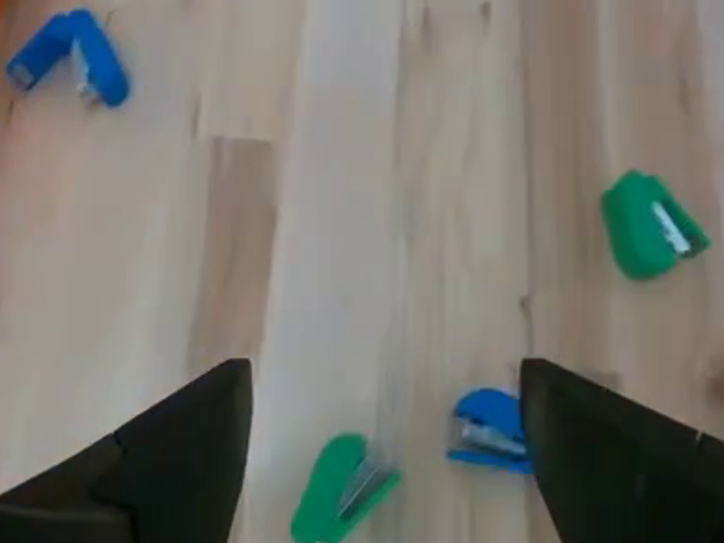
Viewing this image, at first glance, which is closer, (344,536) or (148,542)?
(148,542)

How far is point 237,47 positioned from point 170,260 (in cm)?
10.0

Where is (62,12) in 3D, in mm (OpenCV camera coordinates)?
(-134, -116, 264)

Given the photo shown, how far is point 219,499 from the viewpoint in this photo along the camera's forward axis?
83 millimetres

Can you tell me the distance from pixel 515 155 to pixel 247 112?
112 mm

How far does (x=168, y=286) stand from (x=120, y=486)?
0.174m

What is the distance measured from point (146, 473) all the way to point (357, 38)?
0.780 ft

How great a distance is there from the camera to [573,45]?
26.8cm

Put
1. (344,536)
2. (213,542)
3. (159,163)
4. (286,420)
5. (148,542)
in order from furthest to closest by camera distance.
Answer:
(159,163) → (286,420) → (344,536) → (213,542) → (148,542)

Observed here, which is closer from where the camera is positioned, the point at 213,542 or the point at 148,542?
the point at 148,542

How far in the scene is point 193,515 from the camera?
0.073 metres

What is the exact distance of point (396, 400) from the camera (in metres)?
0.217

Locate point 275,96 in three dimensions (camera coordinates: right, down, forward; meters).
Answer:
(-0.037, -0.074, 0.255)

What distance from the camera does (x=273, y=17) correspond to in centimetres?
26.7

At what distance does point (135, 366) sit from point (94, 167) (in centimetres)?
8.5

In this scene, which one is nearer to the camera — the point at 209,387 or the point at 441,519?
the point at 209,387

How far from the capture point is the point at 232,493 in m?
0.090

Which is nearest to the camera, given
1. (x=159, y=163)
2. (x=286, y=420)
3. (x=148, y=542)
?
(x=148, y=542)

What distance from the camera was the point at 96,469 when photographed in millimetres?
63

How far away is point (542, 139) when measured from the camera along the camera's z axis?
9.95 inches

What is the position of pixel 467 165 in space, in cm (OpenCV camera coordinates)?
(4.2, -4.3, 24.8)

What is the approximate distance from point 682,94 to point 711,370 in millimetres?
118

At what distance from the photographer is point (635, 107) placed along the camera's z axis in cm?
25.9
